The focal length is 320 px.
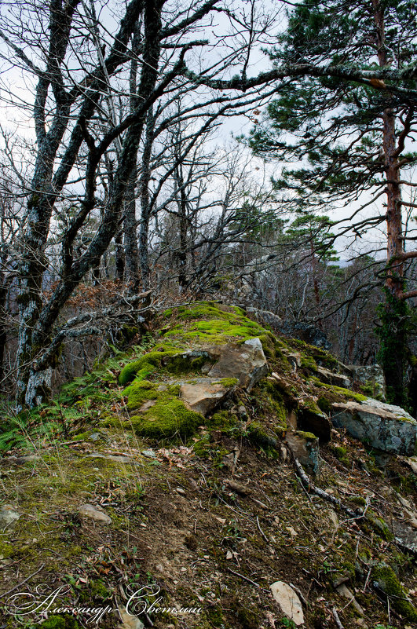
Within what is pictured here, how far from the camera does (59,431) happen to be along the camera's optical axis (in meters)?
3.40

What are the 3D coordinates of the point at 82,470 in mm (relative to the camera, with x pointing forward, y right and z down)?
(2346, -923, 1141)

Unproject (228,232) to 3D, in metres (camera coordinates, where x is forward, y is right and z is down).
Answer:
(11.30, 0.69, -2.87)

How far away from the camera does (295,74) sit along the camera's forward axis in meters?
3.87

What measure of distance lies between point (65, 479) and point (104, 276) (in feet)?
31.8

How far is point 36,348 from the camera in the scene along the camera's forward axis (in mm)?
5863

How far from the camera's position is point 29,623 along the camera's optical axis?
1215mm

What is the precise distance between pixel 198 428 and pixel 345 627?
68.1 inches

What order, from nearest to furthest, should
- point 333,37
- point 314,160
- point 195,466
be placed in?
point 195,466 < point 333,37 < point 314,160

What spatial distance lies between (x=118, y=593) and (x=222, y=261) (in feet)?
45.0

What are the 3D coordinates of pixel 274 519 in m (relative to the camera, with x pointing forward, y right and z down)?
(2.55, 0.52, 1.62)

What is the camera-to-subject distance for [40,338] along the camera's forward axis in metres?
5.88

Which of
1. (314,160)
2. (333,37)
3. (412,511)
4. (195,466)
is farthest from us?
(314,160)

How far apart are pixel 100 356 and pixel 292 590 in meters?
6.44

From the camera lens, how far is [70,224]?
5.20 meters

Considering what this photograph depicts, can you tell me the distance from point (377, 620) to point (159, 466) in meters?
1.78

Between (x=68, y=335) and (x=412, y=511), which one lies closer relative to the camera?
(x=412, y=511)

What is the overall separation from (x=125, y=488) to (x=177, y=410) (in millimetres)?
1102

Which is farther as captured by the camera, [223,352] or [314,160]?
[314,160]

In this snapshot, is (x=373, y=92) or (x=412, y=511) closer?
(x=412, y=511)

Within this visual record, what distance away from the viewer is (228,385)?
12.1 feet

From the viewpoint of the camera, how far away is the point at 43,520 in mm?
1762

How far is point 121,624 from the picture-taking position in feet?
4.51
